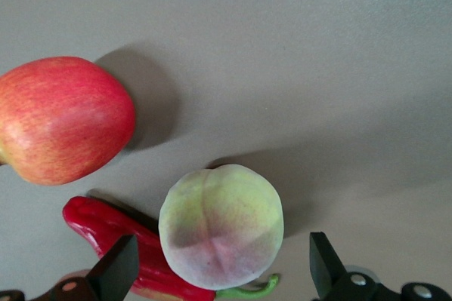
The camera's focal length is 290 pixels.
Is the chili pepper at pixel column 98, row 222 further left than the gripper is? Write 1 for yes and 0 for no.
1
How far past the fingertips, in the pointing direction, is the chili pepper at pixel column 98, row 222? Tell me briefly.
56 millimeters in the pointing direction.
